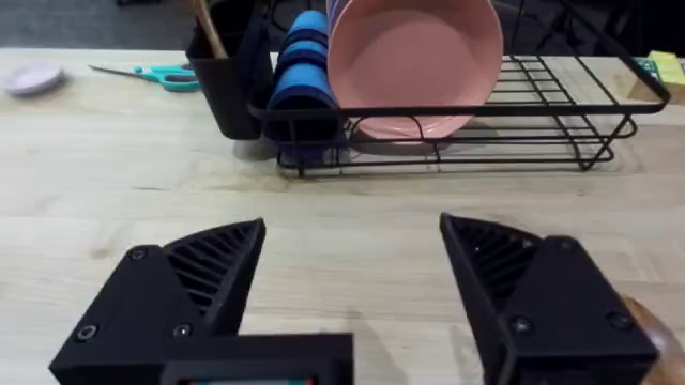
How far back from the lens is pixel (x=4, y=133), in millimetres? In camera coordinates, pixel (x=4, y=133) has a depth of 498 mm.
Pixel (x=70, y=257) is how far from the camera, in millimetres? Pixel (x=70, y=257) lies at roughly 364 mm from the camera.
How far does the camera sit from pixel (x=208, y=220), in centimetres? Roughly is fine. Looking through the camera, pixel (x=208, y=220) is about 39 cm away.
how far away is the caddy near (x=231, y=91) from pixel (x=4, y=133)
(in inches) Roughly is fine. The segment joining pixel (x=4, y=133) and the caddy near (x=231, y=91) has a length of 14 in.
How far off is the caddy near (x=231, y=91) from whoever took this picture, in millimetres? The camera sees the caddy near (x=231, y=91) at a depth of 377 mm.
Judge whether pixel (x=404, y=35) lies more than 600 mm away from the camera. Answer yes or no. no
